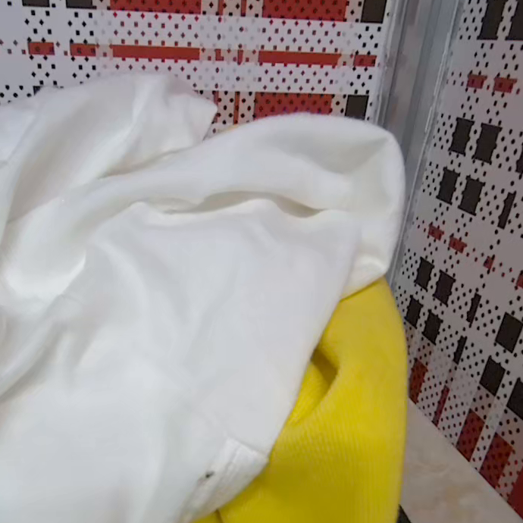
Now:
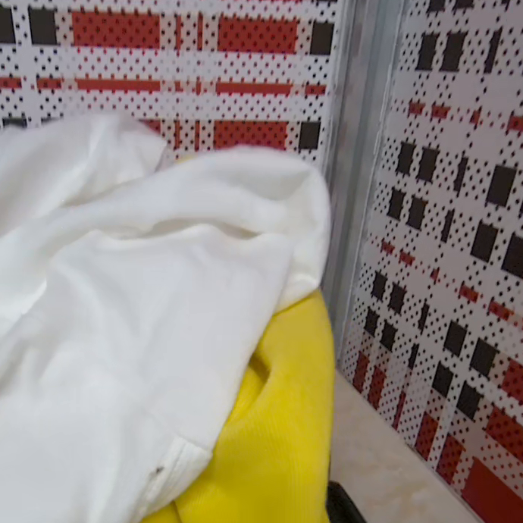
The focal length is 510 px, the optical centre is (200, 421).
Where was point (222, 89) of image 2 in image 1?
[265, 58]
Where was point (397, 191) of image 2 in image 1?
[450, 171]
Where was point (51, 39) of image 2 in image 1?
[87, 1]
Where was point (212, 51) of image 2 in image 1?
[256, 16]
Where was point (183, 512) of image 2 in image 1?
[227, 518]
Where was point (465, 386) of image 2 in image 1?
[518, 384]
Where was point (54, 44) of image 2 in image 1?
[89, 7]
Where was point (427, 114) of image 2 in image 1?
[489, 87]
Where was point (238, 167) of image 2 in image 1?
[301, 134]
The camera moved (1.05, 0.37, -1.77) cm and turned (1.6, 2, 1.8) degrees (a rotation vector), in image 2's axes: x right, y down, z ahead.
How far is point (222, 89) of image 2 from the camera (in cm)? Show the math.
Match in image 1: (265, 58)
Lens distortion: small, but non-square pixels can throw off triangulation
Depth ≈ 43.0 cm
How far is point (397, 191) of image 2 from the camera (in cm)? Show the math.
Match in image 1: (450, 171)
Lens distortion: small, but non-square pixels can throw off triangulation
Depth ≈ 43.3 cm
